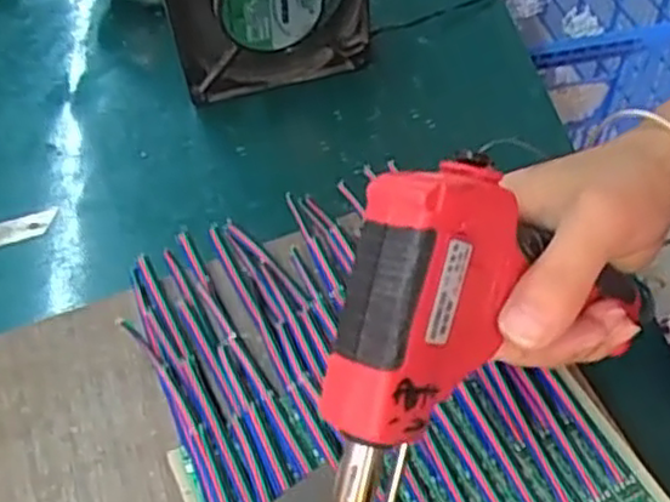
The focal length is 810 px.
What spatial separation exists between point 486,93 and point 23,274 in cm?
29.8

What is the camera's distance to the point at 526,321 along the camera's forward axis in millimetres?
266

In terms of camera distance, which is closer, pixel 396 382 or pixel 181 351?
pixel 396 382

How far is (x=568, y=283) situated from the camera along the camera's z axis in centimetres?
26.9

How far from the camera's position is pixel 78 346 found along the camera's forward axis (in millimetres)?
375

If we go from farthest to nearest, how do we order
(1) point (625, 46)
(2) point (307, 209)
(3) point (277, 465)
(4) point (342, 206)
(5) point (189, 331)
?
(1) point (625, 46)
(4) point (342, 206)
(2) point (307, 209)
(5) point (189, 331)
(3) point (277, 465)

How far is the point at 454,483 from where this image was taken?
1.060 ft

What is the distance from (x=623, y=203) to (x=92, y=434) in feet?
0.762

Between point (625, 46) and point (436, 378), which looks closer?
point (436, 378)

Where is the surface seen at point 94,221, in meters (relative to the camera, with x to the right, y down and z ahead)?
(-0.136, -0.017, 0.465)

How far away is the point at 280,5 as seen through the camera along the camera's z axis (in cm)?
47.5

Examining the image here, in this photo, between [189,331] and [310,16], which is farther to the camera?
[310,16]

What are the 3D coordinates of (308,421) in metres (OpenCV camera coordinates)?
(-0.011, 0.071, 0.341)

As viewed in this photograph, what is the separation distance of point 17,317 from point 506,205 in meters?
0.281

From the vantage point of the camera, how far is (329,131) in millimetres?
501

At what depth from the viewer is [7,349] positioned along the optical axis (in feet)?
1.229

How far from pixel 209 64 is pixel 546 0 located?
1158mm

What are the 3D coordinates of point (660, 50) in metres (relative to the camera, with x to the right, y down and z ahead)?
(0.434, -0.267, 1.060)

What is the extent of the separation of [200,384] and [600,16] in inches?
46.34

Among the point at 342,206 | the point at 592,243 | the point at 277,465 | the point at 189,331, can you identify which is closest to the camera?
the point at 592,243

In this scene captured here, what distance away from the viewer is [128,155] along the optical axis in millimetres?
495

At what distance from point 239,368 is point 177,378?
1.03 inches

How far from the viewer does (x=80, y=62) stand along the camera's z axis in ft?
1.795
